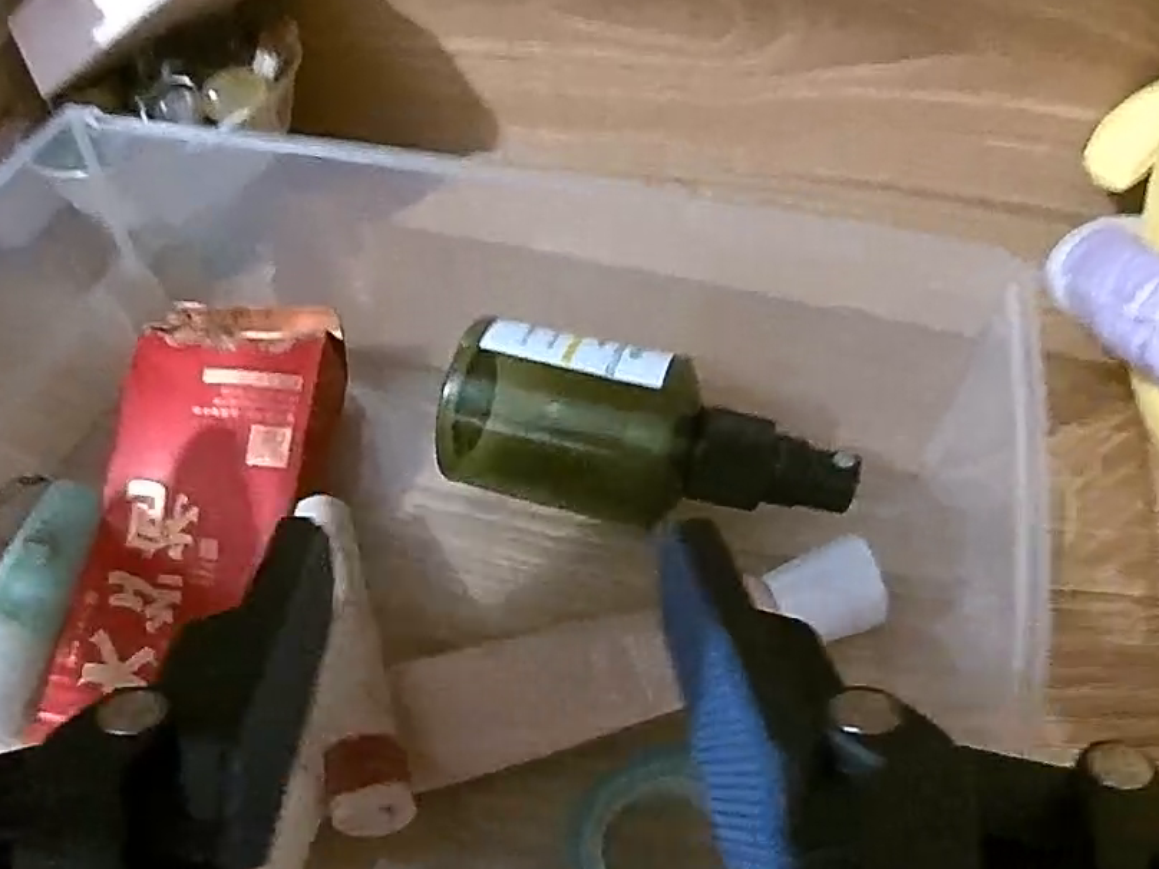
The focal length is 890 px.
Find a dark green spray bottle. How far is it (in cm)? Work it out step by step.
Pixel: (593, 422)
Endpoints: (441, 395), (858, 486)
Size in the image = √((858 − 441)² + (486 − 395)²) = 427 px
Physical size ≈ 9.6 cm
Depth = focal length × physical size ÷ size in the image = 890 × 9.6 ÷ 427 = 20.0 cm
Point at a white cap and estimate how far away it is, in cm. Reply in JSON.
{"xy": [834, 588], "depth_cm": 16.9}
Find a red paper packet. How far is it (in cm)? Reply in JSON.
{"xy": [205, 508], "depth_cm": 20.4}
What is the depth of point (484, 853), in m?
0.158
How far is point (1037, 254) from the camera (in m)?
0.287
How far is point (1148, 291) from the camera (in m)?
0.155
